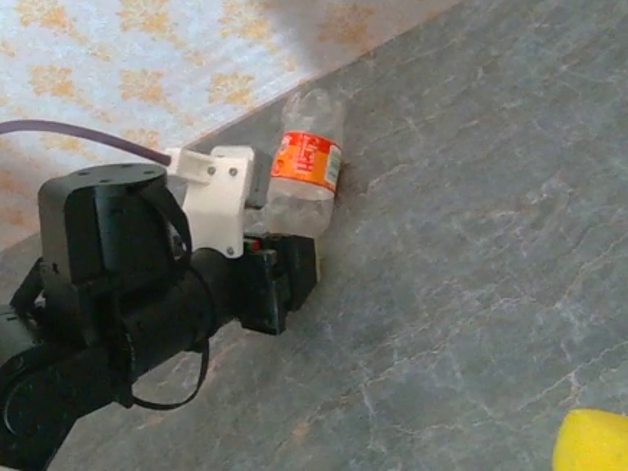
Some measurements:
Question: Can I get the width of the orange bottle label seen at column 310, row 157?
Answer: 5.2 centimeters

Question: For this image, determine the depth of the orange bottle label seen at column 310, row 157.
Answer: 46.5 centimeters

